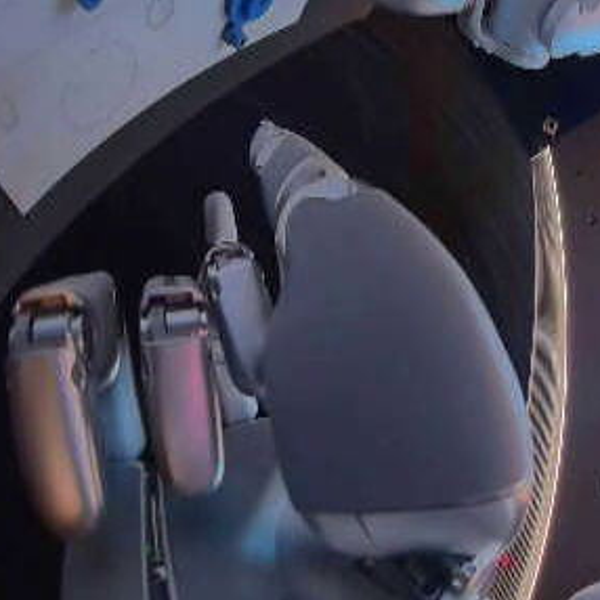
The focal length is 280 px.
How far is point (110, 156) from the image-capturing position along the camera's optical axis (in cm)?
23.1

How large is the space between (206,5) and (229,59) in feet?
0.380

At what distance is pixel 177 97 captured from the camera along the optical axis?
0.258 metres

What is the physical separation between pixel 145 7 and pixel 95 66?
4.6cm

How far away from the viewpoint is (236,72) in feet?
1.061

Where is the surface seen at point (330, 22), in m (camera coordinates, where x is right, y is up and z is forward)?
(0.060, 0.428, 0.434)

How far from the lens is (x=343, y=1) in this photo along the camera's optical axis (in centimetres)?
39.5

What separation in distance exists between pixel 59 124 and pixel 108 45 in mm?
56

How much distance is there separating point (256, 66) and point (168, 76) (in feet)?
0.655

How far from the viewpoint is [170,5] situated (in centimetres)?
14.3

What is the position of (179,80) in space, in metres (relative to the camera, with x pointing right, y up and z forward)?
(-0.121, 0.169, 0.227)

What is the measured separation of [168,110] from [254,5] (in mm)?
134

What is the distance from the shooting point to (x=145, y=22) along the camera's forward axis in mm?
137

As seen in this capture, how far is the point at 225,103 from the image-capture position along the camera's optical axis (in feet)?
1.203

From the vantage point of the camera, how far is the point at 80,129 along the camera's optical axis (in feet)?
0.517

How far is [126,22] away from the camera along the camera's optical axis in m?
0.124

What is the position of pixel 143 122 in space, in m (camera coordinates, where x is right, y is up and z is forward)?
(-0.164, 0.143, 0.241)
